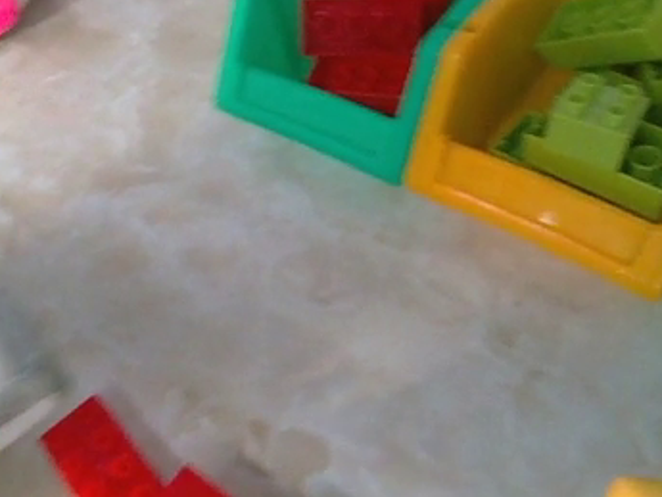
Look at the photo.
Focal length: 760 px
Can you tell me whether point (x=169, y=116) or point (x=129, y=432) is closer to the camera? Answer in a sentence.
Point (x=129, y=432) is closer.
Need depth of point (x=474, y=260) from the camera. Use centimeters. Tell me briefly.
Roughly 36.7cm.
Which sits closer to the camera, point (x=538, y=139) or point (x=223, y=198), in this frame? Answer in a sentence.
Point (x=538, y=139) is closer to the camera.
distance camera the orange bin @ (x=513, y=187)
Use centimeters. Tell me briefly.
About 33.3cm from the camera.
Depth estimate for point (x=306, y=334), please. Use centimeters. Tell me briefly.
Somewhere near 35.5cm.
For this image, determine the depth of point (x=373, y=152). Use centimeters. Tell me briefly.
Estimated at 36.5cm.
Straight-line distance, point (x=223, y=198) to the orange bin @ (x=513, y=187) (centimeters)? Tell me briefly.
Best guess: 15.6cm.
